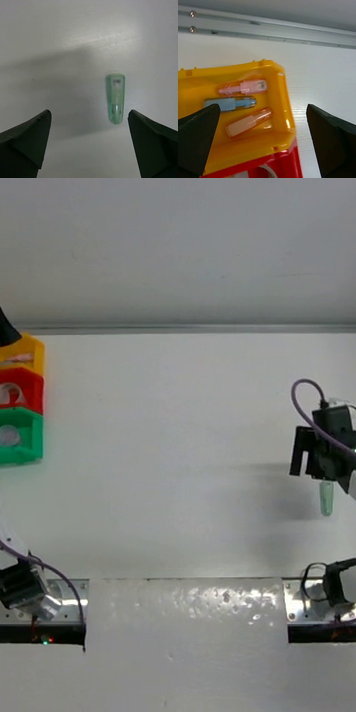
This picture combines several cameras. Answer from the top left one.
Q: What's the camera's distance to the green stick seen at [115, 98] (cm)?
A: 23.9 cm.
Q: is the point at [16, 121] behind the point at [18, 131] depth-wise
Yes or no?
A: Yes.
Q: i need the depth for the point at [97, 100]
[cm]
A: 24.0 cm.
Q: Would you say the point at [15, 16] sits under 10 cm away from the camera? Yes or no?
A: No.
